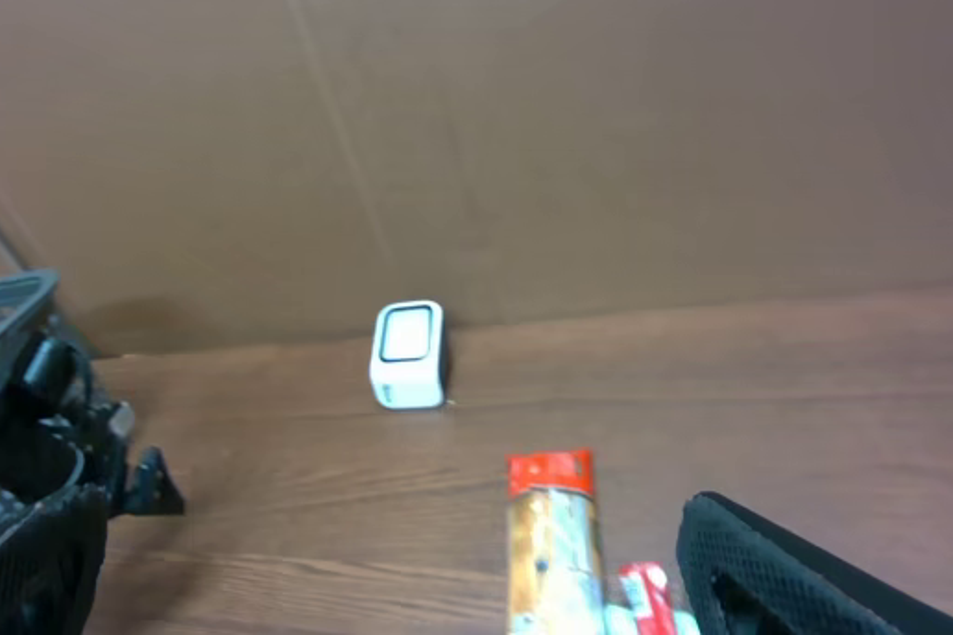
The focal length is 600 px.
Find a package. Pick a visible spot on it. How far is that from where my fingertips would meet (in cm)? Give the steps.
Where the fingertips would meet: pixel (394, 520), depth ≈ 9.5 cm
Package: pixel (554, 562), depth ≈ 52.5 cm
Ahead = object depth − fingertip depth = 52.5 − 9.5 = 43.0 cm
Right of the fingertips ≈ 14.1 cm
Down from the fingertips ≈ 19.6 cm
Total distance = √(ahead² + right² + down²) = √(43.0² + 14.1² + 19.6²) = 49.3 cm
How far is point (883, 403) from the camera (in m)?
0.584
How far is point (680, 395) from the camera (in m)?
0.669
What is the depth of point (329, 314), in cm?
94.9
